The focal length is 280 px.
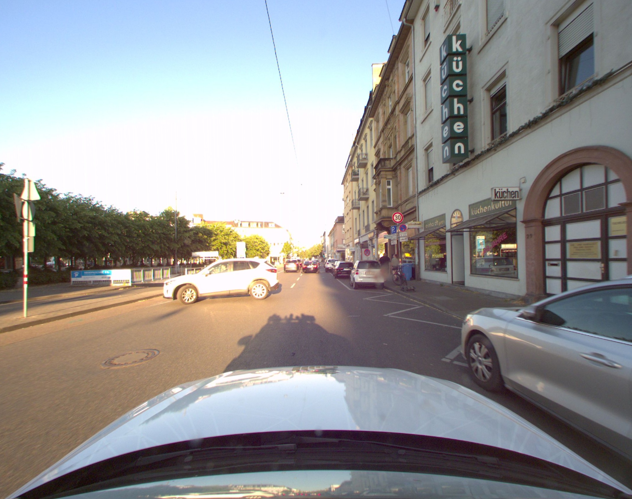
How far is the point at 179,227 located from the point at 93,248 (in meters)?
13.0

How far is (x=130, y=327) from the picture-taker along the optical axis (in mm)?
6901

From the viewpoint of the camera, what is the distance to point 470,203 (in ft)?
38.5

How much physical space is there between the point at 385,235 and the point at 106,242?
25.2 metres

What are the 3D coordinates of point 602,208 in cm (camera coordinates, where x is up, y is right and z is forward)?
(93, 662, 666)

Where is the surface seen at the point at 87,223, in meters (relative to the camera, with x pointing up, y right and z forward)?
(2.31, -20.69, 25.19)

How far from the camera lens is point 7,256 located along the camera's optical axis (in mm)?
17963

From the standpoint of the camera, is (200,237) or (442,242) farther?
(200,237)

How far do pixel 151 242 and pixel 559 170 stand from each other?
36.5 metres

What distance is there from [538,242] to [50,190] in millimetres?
28634

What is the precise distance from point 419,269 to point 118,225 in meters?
29.2

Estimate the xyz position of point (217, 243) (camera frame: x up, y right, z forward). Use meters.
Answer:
(0.85, -15.98, 45.26)

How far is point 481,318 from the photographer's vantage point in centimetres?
338

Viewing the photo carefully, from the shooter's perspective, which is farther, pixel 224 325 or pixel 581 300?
pixel 224 325

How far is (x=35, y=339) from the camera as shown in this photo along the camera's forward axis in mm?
6190

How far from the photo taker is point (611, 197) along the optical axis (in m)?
6.50

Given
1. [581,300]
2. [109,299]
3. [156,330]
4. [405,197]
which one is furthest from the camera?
[405,197]

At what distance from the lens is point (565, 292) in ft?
8.28

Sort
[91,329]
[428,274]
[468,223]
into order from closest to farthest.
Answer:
[91,329]
[468,223]
[428,274]

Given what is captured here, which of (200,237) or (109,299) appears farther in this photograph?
(200,237)

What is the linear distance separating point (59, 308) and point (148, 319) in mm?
5037

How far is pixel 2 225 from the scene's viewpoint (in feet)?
50.7

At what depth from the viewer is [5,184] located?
16.7 meters
